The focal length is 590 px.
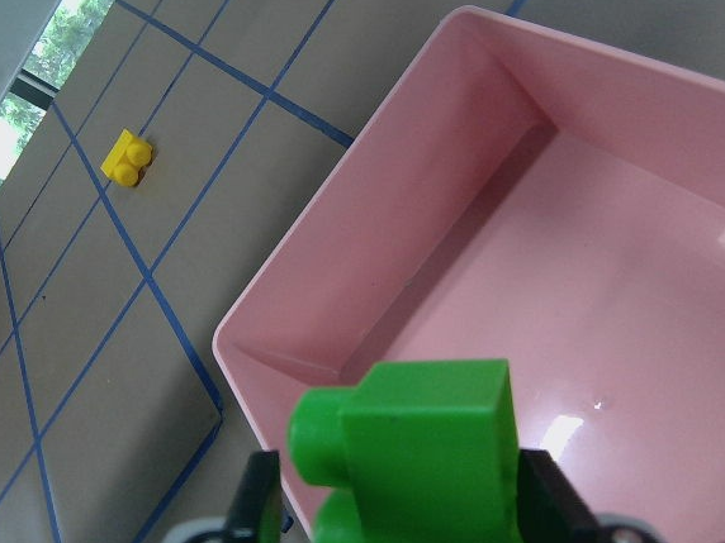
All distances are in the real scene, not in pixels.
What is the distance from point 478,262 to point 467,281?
14 mm

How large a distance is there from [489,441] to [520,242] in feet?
0.803

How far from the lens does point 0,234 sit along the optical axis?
3.468 feet

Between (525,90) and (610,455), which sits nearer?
(610,455)

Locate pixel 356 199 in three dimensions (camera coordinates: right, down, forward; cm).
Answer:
(-0.3, -4.3, 35.2)

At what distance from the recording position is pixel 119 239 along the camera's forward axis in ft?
2.390

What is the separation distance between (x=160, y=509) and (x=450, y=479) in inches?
17.06

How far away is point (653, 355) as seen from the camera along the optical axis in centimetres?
29.1

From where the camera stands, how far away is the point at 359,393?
145 mm

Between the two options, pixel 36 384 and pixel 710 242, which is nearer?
pixel 710 242

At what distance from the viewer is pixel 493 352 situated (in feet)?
1.133

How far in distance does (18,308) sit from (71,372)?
261 mm

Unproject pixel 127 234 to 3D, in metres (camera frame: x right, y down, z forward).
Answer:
(-0.290, -0.045, 0.722)

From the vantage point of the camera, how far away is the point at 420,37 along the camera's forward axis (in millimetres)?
496

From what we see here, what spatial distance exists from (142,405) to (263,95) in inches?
13.45

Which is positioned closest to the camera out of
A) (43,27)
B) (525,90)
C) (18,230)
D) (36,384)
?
(525,90)

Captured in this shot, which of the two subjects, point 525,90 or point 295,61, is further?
point 295,61

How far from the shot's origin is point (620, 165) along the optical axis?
336mm

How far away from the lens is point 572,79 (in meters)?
0.295

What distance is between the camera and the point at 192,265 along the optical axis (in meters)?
0.601

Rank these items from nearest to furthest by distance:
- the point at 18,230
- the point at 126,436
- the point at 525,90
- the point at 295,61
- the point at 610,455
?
the point at 610,455, the point at 525,90, the point at 126,436, the point at 295,61, the point at 18,230

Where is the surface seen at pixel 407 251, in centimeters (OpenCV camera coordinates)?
(3.0, -1.3, 39.0)

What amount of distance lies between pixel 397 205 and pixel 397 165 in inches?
1.06
